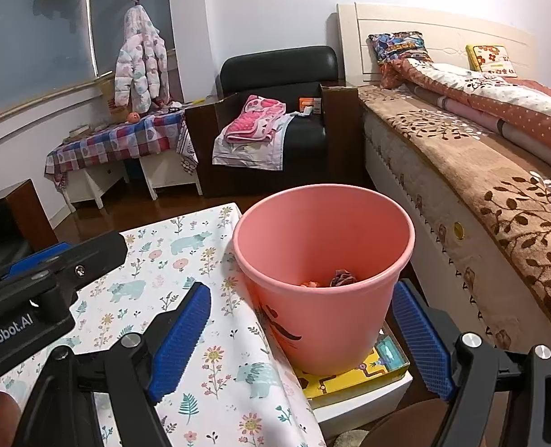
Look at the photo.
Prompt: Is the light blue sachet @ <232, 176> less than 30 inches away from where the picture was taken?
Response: The camera can't see the light blue sachet from here.

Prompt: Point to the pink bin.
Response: <323, 273>

